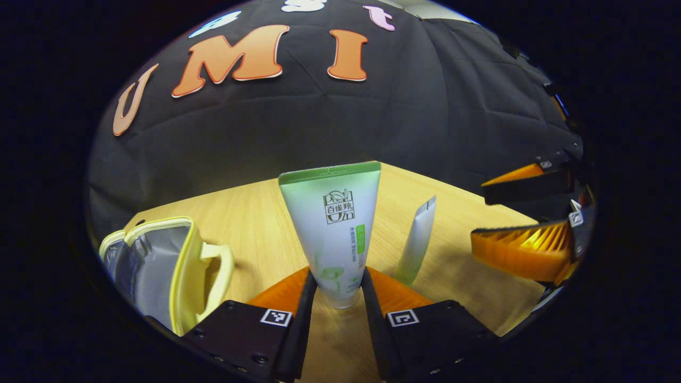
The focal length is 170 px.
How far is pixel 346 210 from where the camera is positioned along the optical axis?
0.258 feet

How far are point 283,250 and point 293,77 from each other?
53.2 cm

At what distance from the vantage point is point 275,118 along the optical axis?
0.442 m

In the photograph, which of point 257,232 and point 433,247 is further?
point 257,232

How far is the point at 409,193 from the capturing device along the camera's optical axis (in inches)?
14.32

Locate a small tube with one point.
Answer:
(417, 242)

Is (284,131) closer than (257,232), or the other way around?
(257,232)

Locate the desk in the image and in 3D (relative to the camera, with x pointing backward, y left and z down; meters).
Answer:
(255, 213), at (-0.323, 0.177, 0.044)

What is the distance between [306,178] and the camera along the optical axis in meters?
0.069

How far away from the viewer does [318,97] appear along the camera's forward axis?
1.542 feet

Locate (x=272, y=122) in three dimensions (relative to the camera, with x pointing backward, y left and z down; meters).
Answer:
(-0.442, 0.206, -0.248)

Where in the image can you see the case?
(159, 266)

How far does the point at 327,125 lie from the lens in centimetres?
53.3

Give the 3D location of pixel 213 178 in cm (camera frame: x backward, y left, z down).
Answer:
(-43.2, 40.7, -5.8)

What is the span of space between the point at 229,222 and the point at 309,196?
1.019ft

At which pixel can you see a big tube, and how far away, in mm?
[334,223], 80 mm

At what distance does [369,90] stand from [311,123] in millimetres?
301

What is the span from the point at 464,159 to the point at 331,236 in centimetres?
86.0

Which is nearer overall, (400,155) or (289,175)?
(289,175)

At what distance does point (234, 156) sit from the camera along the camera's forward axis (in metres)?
0.436

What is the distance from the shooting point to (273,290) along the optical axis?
3.57 inches
